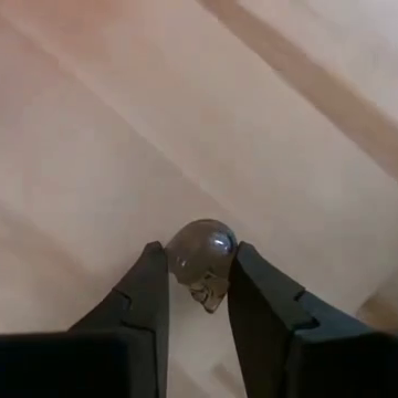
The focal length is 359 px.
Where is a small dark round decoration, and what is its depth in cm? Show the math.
Pixel: (200, 256)
Edge pixels: (183, 285), (233, 235)
Size in the image = √((233 - 183)² + (285 - 235)²) = 71 px
Actual size ≈ 2.1 cm
Distance from the camera = focal length × actual size / size in the image = 359 × 2.1 / 71 = 10.6 cm
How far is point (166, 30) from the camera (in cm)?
11.4
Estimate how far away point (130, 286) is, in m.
0.075
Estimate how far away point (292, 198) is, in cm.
11.7
